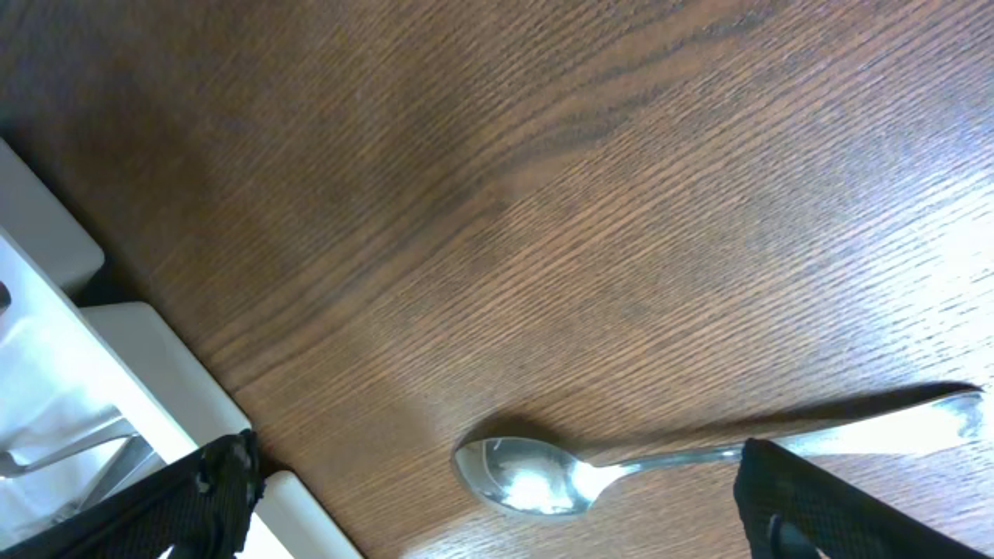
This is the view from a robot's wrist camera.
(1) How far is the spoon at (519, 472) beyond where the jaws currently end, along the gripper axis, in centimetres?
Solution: 8.4 centimetres
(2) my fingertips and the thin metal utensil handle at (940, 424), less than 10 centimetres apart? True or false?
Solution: false
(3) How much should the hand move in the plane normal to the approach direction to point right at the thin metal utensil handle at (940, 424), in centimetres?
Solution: right by 14.6 centimetres, then down by 4.0 centimetres
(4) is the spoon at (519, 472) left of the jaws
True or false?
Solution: false
